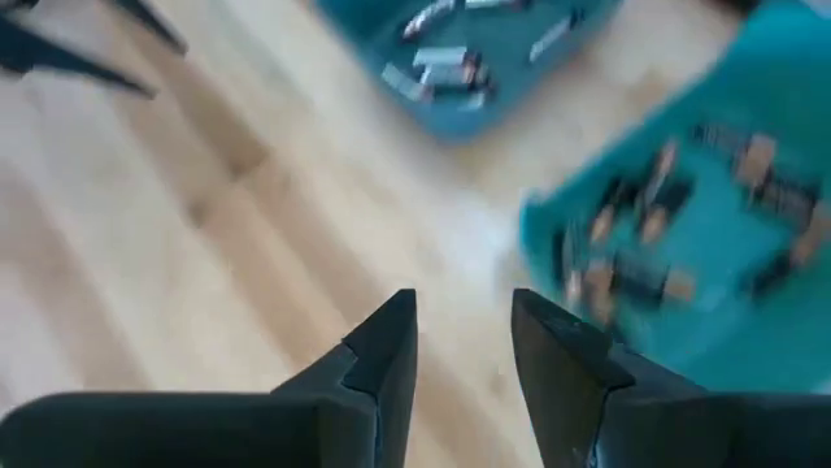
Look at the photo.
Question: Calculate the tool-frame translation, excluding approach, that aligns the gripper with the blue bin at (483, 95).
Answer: 34 mm right and 45 mm up

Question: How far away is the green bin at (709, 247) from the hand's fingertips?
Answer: about 231 mm

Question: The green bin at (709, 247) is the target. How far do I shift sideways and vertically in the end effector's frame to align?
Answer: 170 mm right and 42 mm down

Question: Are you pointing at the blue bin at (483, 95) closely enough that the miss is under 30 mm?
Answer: no

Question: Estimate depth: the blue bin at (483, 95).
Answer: about 301 mm

